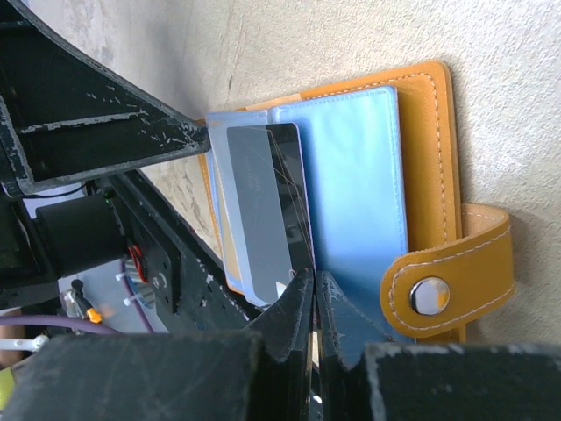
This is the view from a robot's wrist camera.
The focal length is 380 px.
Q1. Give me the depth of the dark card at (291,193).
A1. 5.8 in

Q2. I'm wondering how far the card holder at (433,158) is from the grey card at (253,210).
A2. 3.5 in

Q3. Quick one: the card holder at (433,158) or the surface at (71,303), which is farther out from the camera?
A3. The surface at (71,303)

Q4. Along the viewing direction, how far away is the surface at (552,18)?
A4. 3.1 in

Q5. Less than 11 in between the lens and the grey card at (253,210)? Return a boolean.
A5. True

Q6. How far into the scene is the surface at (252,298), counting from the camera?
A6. 7.8 in

